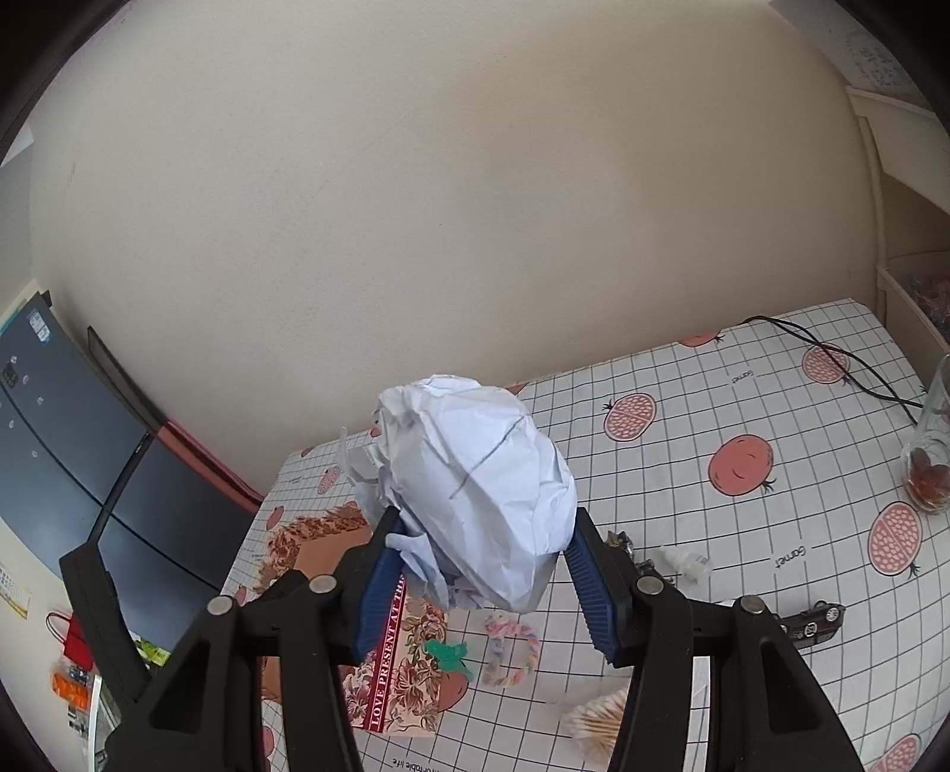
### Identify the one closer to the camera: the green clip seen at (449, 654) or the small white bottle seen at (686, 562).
small white bottle

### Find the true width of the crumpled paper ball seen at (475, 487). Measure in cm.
5.7

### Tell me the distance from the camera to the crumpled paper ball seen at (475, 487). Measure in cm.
9.7

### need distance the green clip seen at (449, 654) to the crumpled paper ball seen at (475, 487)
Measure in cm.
27.0

